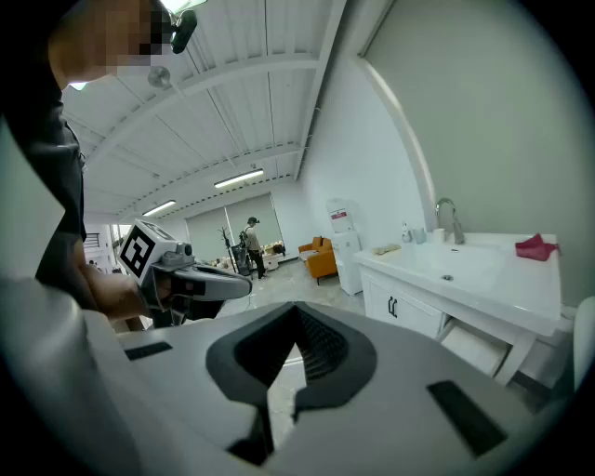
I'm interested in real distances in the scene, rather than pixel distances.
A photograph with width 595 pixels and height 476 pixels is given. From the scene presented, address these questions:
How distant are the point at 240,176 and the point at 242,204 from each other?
123.4cm

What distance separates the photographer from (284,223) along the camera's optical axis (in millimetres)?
4016

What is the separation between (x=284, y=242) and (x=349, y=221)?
250.8 centimetres

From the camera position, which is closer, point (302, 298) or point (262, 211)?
point (302, 298)

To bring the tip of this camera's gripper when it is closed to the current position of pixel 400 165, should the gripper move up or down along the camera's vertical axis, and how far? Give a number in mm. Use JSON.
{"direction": "up", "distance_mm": 568}

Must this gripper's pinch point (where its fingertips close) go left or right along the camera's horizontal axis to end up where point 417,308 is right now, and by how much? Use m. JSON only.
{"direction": "right", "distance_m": 0.532}

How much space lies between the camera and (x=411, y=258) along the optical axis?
24.23 inches

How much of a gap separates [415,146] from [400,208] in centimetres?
50.3

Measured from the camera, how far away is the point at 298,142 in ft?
8.96

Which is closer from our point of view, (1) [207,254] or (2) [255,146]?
(2) [255,146]

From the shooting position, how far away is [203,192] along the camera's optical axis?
137.80 inches

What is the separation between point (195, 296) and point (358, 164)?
65.36 inches

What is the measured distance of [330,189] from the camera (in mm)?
2278

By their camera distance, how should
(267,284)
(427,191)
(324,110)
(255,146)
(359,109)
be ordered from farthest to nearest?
(267,284)
(255,146)
(324,110)
(359,109)
(427,191)

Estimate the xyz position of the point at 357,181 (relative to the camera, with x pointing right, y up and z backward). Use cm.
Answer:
(66.8, 60.6, -147.6)

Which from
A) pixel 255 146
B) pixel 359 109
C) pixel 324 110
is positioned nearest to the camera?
pixel 359 109

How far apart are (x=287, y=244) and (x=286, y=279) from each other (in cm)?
126.4

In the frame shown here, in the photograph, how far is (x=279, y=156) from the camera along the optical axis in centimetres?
306.9

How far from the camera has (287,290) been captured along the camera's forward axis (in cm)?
244.7

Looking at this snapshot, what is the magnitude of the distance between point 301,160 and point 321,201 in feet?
4.59

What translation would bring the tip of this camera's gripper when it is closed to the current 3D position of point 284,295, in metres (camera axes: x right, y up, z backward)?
(-0.244, -0.979, -2.187)

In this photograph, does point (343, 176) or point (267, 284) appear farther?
point (267, 284)

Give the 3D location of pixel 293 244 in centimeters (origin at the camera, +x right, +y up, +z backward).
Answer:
(-15.5, -26.2, -404.8)

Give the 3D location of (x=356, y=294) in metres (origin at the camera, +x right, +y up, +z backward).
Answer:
(0.794, -0.815, -1.770)

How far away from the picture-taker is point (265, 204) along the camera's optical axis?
4.02 m

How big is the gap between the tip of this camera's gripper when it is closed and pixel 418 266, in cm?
67.9

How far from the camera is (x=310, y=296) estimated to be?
207.4 centimetres
